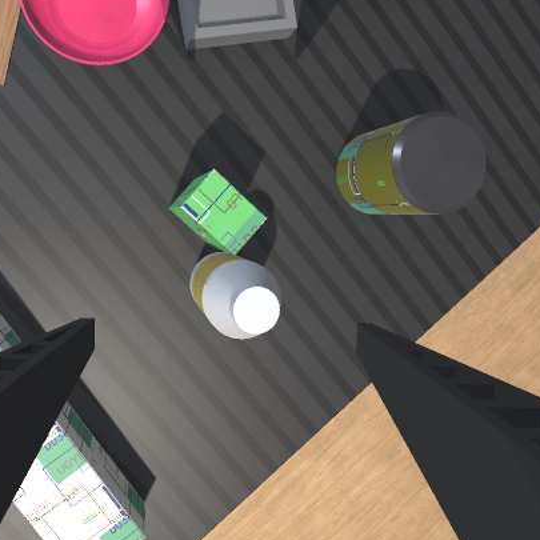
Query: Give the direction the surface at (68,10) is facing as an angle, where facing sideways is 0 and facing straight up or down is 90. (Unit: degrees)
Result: 90°.
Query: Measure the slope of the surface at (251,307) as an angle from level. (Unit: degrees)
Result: 0°.
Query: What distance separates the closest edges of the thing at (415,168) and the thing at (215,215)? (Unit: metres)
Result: 0.10 metres.
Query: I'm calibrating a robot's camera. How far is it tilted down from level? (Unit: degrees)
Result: 73°.
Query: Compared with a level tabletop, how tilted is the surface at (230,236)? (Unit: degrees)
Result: 1°.
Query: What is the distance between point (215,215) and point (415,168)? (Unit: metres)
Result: 0.15 metres.
